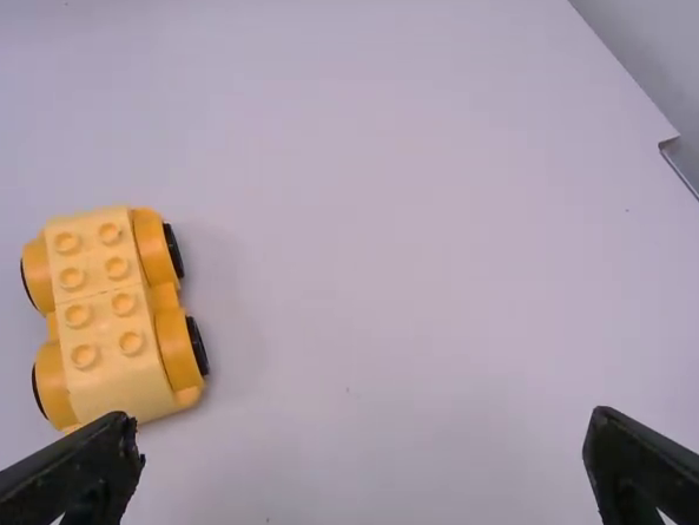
> Which sits in front relative to the camera, the spot at (139, 512) or the spot at (658, 41)?
the spot at (139, 512)
> How far into the scene is the spot at (63, 406), counting from the camera (centimetres)?
approximately 16.8cm
> What's the camera's distance to the spot at (556, 293) (centimetres)?
approximately 26.0cm
